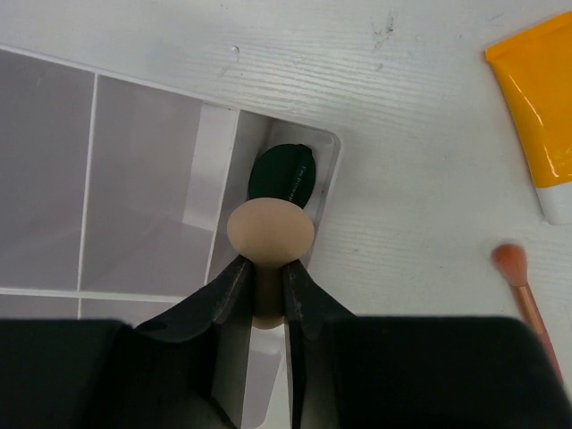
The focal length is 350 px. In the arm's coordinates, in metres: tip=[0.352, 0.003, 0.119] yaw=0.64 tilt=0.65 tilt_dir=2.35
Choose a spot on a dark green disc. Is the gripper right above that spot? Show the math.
Dark green disc: pixel (282, 174)
Where the gripper would land: (269, 259)
Gap right in the picture ≈ -0.001 m
Gap up in the picture ≈ 0.029 m
Picture right, in the arm's axes = (cos(yaw), sin(yaw)) = (cos(0.64), sin(0.64)) = (0.802, 0.597)
Picture up, in the arm's axes = (-sin(yaw), cos(yaw)) = (-0.597, 0.802)
Move = gap right × picture right + gap up × picture up = -0.001 × (0.802, 0.597) + 0.029 × (-0.597, 0.802) = (-0.018, 0.023) m
Goal = tip + move = (0.352, 0.003) + (-0.018, 0.023) = (0.334, 0.026) m
Distance to move = √((-0.018)² + 0.023²) = 0.029 m
Lined up (within 0.02 m)? 0.029 ≥ 0.02, so no
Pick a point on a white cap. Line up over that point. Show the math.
White cap: pixel (555, 198)
Where the gripper would land: (269, 259)
Gap right in the picture ≈ 0.161 m
Gap up in the picture ≈ 0.016 m
Picture right, in the arm's axes = (cos(yaw), sin(yaw)) = (cos(0.64), sin(0.64)) = (0.802, 0.597)
Picture up, in the arm's axes = (-sin(yaw), cos(yaw)) = (-0.597, 0.802)
Move = gap right × picture right + gap up × picture up = 0.161 × (0.802, 0.597) + 0.016 × (-0.597, 0.802) = (0.120, 0.109) m
Goal = tip + move = (0.352, 0.003) + (0.120, 0.109) = (0.472, 0.112) m
Distance to move = √(0.120² + 0.109²) = 0.162 m
Already lined up (within 0.02 m)? 0.162 ≥ 0.02, so no
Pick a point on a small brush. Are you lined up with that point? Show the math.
Small brush: pixel (509, 256)
Where the gripper would land: (269, 259)
Gap right in the picture ≈ 0.147 m
Gap up in the picture ≈ -0.026 m
Picture right, in the arm's axes = (cos(yaw), sin(yaw)) = (cos(0.64), sin(0.64)) = (0.802, 0.597)
Picture up, in the arm's axes = (-sin(yaw), cos(yaw)) = (-0.597, 0.802)
Move = gap right × picture right + gap up × picture up = 0.147 × (0.802, 0.597) + (-0.026) × (-0.597, 0.802) = (0.133, 0.067) m
Goal = tip + move = (0.352, 0.003) + (0.133, 0.067) = (0.485, 0.070) m
Distance to move = √(0.133² + 0.067²) = 0.149 m
Lined up (within 0.02 m)? 0.149 ≥ 0.02, so no
